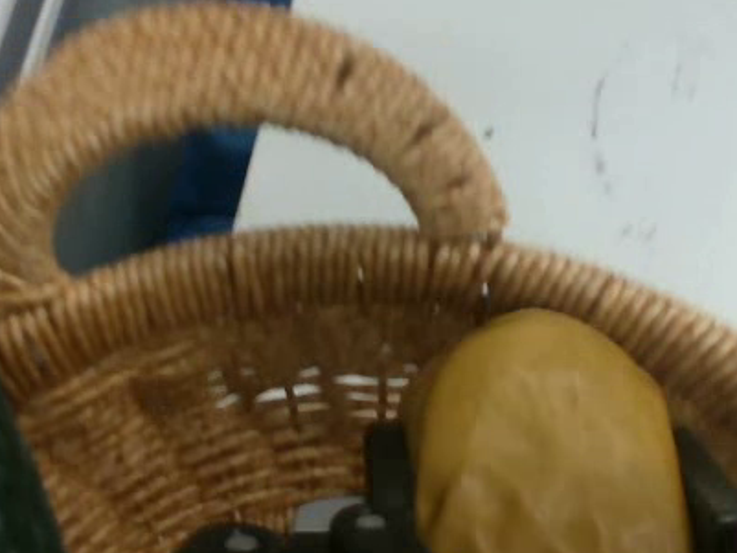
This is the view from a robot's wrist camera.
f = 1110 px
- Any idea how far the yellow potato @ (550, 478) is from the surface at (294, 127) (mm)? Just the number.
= 78
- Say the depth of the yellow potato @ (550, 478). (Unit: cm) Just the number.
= 15.2
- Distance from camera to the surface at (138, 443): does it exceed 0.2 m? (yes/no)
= Yes.
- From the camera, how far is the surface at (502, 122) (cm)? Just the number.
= 34.0
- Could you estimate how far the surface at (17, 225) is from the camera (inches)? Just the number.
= 8.4
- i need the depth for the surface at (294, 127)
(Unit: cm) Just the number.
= 19.5
